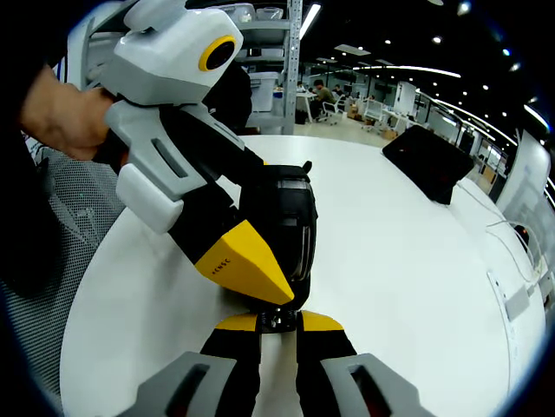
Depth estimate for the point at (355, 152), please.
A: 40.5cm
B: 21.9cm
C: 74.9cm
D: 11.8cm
A
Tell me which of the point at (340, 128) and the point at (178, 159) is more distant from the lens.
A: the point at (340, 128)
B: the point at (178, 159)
A
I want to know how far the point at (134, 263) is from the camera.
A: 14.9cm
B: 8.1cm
A
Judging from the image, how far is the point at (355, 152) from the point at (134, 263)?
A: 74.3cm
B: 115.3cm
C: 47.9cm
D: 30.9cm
C
